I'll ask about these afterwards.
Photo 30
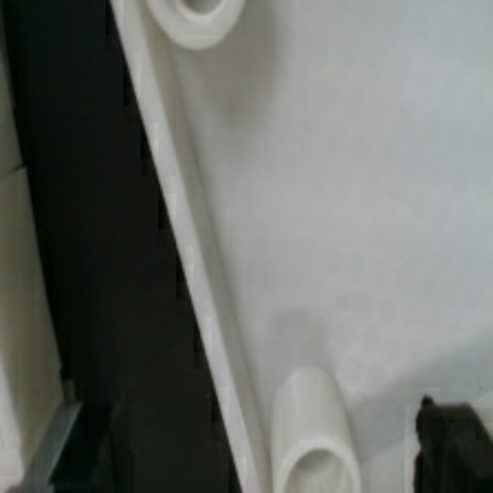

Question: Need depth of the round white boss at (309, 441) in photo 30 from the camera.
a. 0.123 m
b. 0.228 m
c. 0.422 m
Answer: a

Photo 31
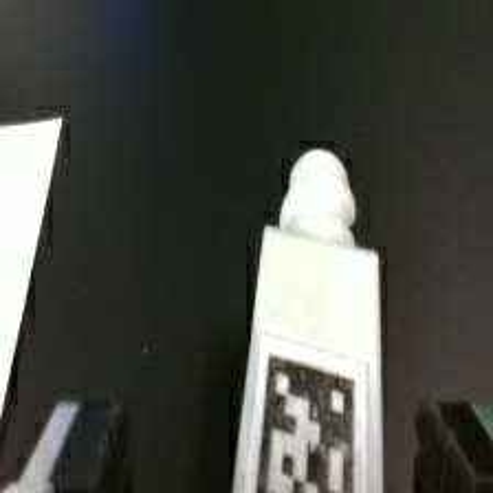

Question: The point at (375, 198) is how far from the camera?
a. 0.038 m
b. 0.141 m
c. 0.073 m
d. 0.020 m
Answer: b

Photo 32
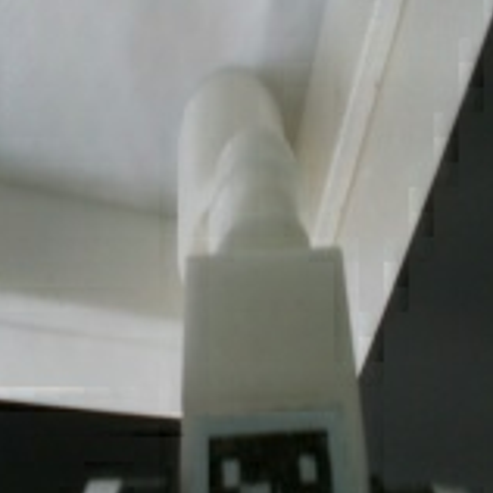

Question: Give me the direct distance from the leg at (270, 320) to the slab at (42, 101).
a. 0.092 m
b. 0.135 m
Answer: a

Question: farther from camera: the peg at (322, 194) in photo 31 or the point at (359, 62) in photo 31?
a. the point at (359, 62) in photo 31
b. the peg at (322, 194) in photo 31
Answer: a

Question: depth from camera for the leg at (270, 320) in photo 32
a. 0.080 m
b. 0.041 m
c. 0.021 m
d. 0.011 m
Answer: a

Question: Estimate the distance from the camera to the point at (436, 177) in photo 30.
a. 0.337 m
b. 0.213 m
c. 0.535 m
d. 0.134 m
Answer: d

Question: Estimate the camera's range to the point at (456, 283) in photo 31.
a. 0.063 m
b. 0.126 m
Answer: b

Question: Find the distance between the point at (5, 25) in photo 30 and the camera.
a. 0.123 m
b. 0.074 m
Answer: a

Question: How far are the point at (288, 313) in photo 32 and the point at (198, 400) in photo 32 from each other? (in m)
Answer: 0.017 m.

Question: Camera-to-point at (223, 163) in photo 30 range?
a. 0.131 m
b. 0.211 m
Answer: a

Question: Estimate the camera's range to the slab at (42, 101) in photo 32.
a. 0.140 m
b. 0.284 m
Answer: a

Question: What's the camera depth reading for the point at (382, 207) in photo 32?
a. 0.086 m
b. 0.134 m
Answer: b

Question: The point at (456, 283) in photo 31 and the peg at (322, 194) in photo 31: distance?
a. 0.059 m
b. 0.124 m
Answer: a

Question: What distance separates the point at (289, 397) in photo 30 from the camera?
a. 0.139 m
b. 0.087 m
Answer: a

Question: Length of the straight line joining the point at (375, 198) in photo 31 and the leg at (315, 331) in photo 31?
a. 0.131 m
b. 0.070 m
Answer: b

